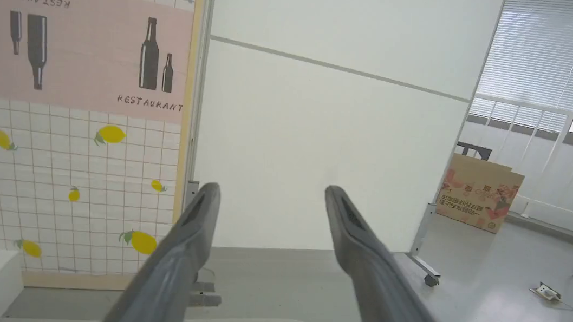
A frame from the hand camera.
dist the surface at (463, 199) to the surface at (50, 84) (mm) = 2547
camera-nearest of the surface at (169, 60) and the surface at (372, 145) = surface at (169, 60)
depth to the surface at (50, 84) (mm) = 629
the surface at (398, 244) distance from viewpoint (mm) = 1340
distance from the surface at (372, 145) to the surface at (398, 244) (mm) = 544
